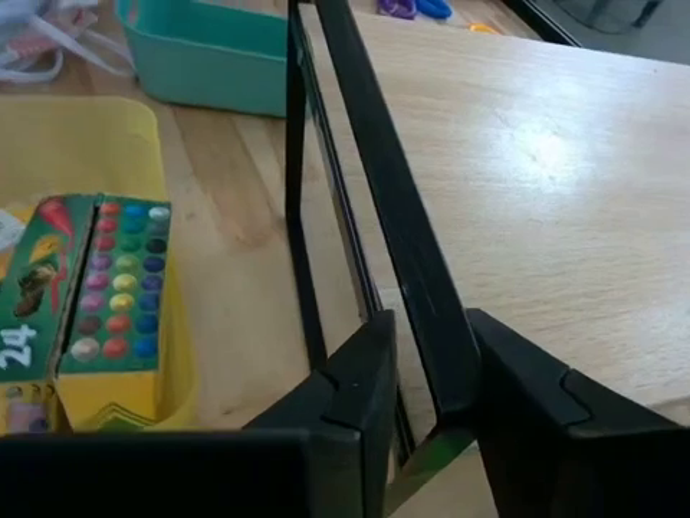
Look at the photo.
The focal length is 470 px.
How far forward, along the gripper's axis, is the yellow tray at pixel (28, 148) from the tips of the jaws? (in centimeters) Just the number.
16.1
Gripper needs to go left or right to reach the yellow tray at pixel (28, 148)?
left
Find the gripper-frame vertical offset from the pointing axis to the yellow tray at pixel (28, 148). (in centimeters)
up: 2.2
